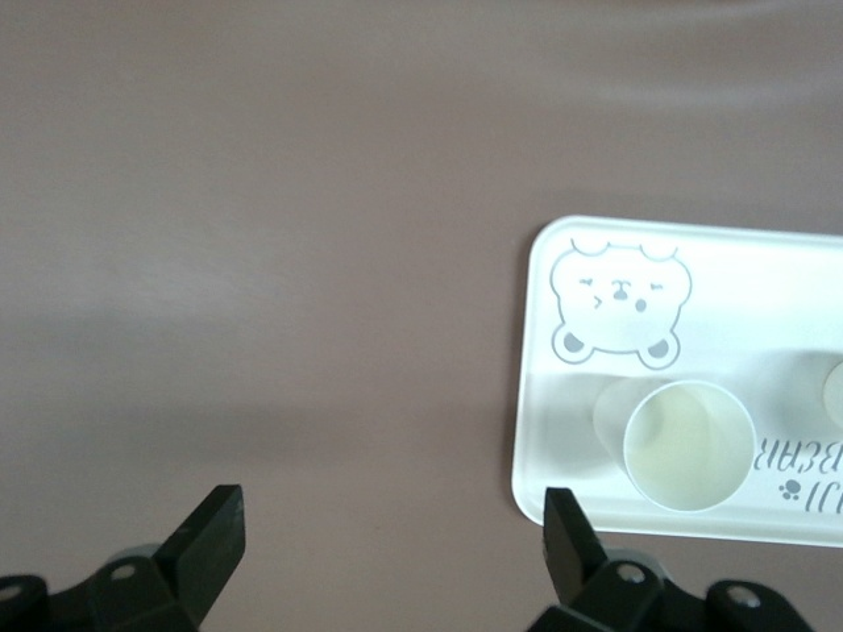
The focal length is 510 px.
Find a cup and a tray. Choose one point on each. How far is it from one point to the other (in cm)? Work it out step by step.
Cup: pixel (680, 437), depth: about 36.5 cm
Tray: pixel (733, 308), depth: about 36.8 cm
Offset in the image plane: about 10.1 cm
Depth offset = 36.8 - 36.5 = 0.3 cm
Distance = sqrt(offset in the image plane^2 + depth offset^2) = sqrt(10.1^2 + 0.3^2) = 10.1 cm
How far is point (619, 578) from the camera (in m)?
0.104
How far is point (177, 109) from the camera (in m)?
0.364
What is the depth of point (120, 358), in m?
0.368
